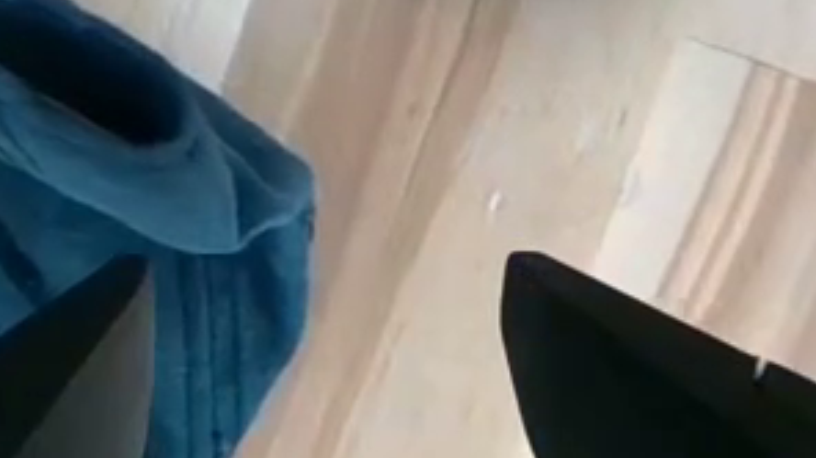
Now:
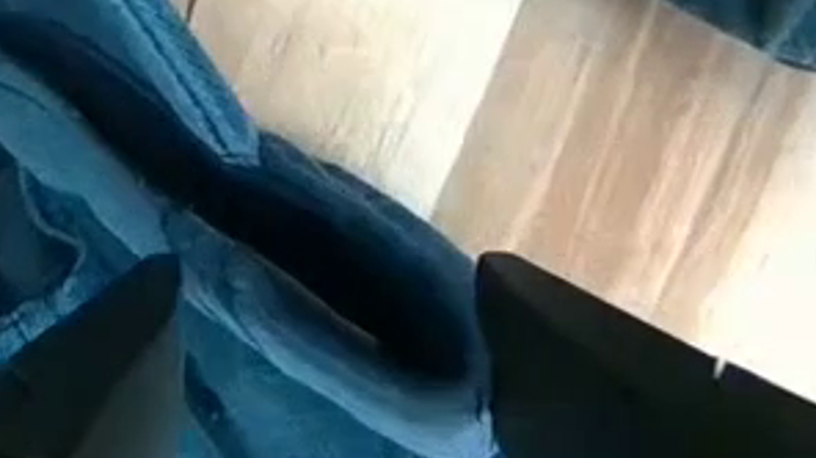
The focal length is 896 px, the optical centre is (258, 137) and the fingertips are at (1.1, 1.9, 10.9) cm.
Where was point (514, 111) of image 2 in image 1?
out of view
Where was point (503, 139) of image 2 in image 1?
[277, 23]
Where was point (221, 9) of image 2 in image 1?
out of view
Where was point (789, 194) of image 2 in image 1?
[518, 57]
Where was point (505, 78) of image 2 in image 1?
out of view
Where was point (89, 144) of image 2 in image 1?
out of view
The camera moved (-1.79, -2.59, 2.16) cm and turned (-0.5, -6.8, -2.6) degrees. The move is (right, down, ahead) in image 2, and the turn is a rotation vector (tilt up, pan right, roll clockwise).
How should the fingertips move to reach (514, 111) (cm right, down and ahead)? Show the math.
Same point in image 1: out of view, so can't triangulate
Depth by eye ~ 16.7 cm
Right of the camera = (x - centre x) * depth / focal length = (514 - 258) * 16.7 / 896 = 4.8 cm
Down from the camera = (y - centre y) * depth / focal length = (111 - 137) * 16.7 / 896 = -0.5 cm
Offset = (right, down, depth) - fingertips = (4.8, -0.5, 16.7) - (1.1, 1.9, 10.9) = (3.7, -2.4, 5.8) cm
Would the fingertips close on that exact spot? no
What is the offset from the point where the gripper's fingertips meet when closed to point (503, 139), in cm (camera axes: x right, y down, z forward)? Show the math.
Same point in image 1: (277, 23)
Lens distortion: small
Corrected for the turn = (277, 23) rotated by (0.5, 6.8, 2.6) degrees = (390, 17)
Disparity in y = 17 - 139 = -122 px
Pixels from centre = 17 - 137 = -120 px
Depth = (focal length * move down - pixels from centre * move ahead) / disparity = (896 * (-2.59) - (-120) * 2.16) / (-122) = (-2320.64 - (-259.2)) / (-122) = -2061.44 / (-122) = 16.9 cm
Right of the camera = (x - centre x) * depth / focal length = (503 - 258) * 16.9 / 896 = 4.6 cm
Down from the camera = (y - centre y) * depth / focal length = (139 - 137) * 16.9 / 896 = 0.0 cm
Offset = (right, down, depth) - fingertips = (4.6, 0.0, 16.9) - (1.1, 1.9, 10.9) = (3.5, -1.9, 6.0) cm
Would the fingertips close on that exact spot? no
